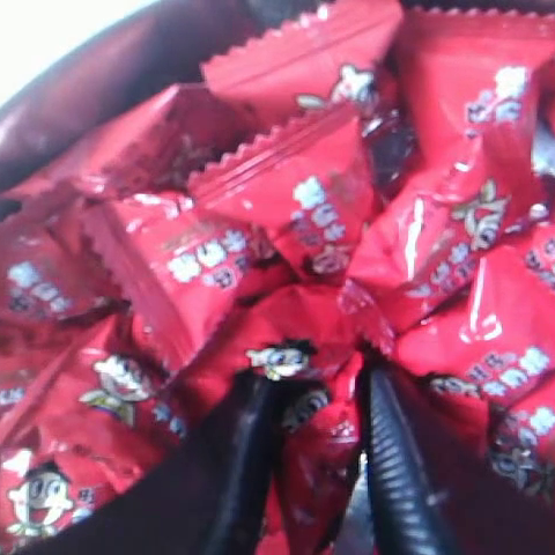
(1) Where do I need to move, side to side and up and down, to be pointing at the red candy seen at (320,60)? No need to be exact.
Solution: 0 inches to the left / 3 inches up
